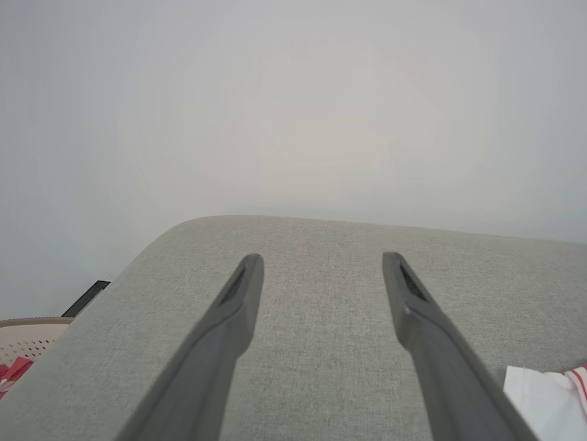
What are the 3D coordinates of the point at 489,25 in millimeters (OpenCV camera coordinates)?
(277, -278, 376)

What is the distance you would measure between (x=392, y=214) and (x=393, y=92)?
8.90 inches

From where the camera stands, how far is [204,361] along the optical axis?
68mm

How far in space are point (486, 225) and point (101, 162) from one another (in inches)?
29.75

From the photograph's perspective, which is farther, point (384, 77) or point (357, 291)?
point (384, 77)

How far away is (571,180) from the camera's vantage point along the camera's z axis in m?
0.477

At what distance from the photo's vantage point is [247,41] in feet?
1.444

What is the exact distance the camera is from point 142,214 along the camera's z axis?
0.649 m

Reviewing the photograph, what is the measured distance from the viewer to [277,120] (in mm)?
504

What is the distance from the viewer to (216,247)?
1.304 ft

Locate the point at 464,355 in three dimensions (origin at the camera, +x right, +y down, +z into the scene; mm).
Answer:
(37, 30, 61)

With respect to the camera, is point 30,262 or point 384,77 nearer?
point 384,77

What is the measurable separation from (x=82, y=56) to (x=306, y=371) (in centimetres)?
56.8

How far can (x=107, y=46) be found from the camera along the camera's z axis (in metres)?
0.471

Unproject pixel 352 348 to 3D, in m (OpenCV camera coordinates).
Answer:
(0.049, 0.107, 0.247)

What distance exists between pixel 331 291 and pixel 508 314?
0.542 ft

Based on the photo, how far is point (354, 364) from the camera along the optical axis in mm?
235

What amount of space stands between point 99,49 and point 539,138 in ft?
2.383

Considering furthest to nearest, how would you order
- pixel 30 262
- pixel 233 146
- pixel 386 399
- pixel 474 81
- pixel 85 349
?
pixel 30 262, pixel 233 146, pixel 474 81, pixel 85 349, pixel 386 399

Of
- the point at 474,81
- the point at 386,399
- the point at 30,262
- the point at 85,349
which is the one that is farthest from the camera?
the point at 30,262

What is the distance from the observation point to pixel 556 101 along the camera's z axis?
1.354 feet

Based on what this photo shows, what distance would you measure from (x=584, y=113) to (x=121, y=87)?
29.88 inches

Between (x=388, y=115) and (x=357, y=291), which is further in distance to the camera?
(x=388, y=115)
